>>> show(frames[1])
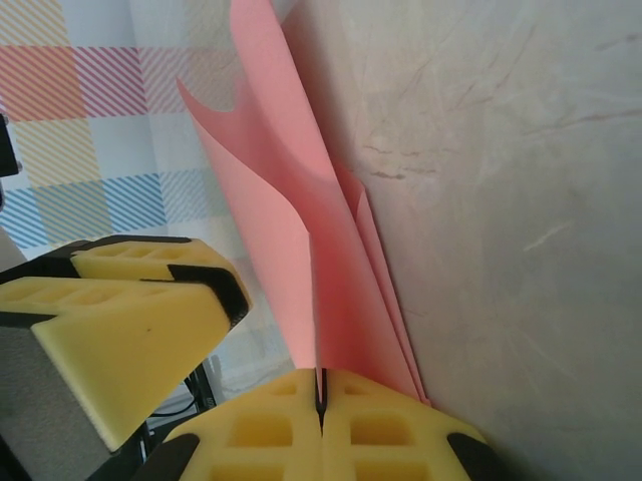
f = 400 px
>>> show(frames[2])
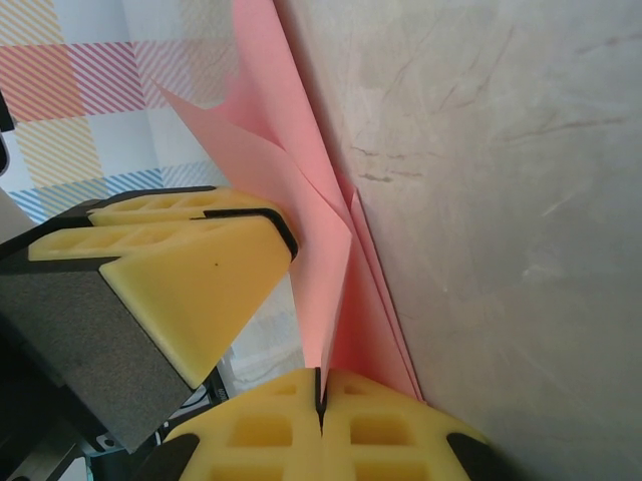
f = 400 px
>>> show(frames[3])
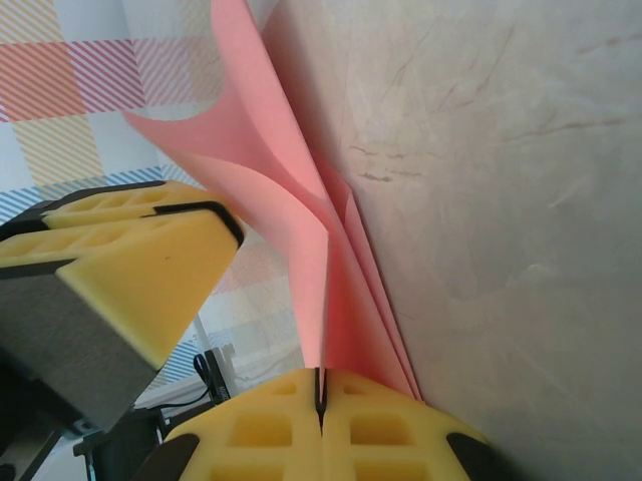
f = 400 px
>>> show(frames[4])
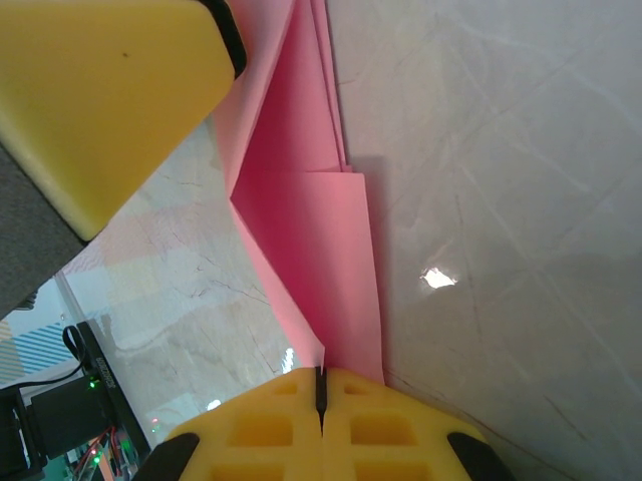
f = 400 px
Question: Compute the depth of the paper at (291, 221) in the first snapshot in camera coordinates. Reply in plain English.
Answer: The paper at (291, 221) in the first snapshot has a depth from the camera of 9.4 cm.

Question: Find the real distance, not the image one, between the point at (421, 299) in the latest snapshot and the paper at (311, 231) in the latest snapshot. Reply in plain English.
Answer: The real-world distance between the point at (421, 299) in the latest snapshot and the paper at (311, 231) in the latest snapshot is approximately 2.9 cm.

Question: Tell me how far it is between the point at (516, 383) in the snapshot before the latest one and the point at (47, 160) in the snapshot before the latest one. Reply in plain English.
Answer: Measured in 3D, the distance from the point at (516, 383) in the snapshot before the latest one to the point at (47, 160) in the snapshot before the latest one is 63.4 cm.

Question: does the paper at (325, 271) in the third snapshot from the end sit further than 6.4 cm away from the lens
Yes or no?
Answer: Yes

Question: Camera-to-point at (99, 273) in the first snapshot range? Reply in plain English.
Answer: In camera coordinates, the point at (99, 273) in the first snapshot has a depth of 12.8 cm.

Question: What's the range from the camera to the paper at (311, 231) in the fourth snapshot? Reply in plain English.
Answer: The paper at (311, 231) in the fourth snapshot sits 8.6 cm from the camera.

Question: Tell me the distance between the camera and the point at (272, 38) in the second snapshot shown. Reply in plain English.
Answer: The distance between the camera and the point at (272, 38) in the second snapshot shown comes out to 8.8 cm.

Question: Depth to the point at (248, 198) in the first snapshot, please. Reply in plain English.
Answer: The point at (248, 198) in the first snapshot is at a depth of 10.9 cm.

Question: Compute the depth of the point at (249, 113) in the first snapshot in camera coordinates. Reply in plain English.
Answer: The distance between the camera and the point at (249, 113) in the first snapshot comes out to 11.2 cm.

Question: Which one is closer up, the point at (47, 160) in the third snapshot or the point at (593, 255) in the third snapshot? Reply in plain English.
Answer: Depth-wise, of the point at (47, 160) in the third snapshot and the point at (593, 255) in the third snapshot, the nearer is the point at (593, 255) in the third snapshot.

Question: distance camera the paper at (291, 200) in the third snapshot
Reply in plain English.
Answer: The distance from the camera to the paper at (291, 200) in the third snapshot is 8.7 cm.

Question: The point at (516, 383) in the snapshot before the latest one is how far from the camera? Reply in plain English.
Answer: The point at (516, 383) in the snapshot before the latest one appears at a camera distance of 5.3 cm.

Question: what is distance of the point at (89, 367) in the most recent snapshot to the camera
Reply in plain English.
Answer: The point at (89, 367) in the most recent snapshot has a depth from the camera of 43.2 cm.

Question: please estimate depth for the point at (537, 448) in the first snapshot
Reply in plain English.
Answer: The distance between the camera and the point at (537, 448) in the first snapshot comes out to 5.4 cm.

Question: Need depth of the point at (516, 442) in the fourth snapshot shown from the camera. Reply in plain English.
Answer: The point at (516, 442) in the fourth snapshot shown lies at roughly 6.2 cm from the camera.

